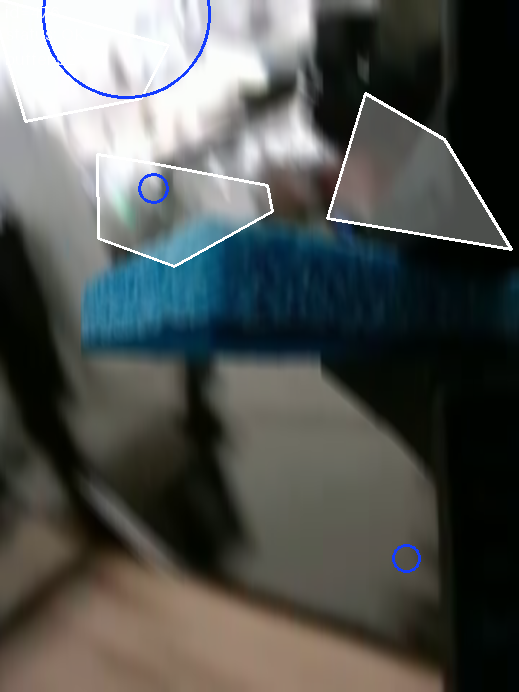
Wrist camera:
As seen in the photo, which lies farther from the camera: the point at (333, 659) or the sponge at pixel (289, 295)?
Farther: the point at (333, 659)
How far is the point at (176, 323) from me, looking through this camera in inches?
I'd estimate 2.7 inches.
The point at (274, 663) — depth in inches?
The depth is 16.0 inches.
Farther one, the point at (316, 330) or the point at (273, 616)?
The point at (273, 616) is further.
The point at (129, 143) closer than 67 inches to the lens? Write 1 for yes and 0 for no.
0
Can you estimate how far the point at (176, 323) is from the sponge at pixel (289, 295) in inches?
They're about 0.7 inches apart.
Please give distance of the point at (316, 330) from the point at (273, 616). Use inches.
Close to 18.7 inches.
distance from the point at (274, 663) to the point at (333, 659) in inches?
approx 2.1 inches
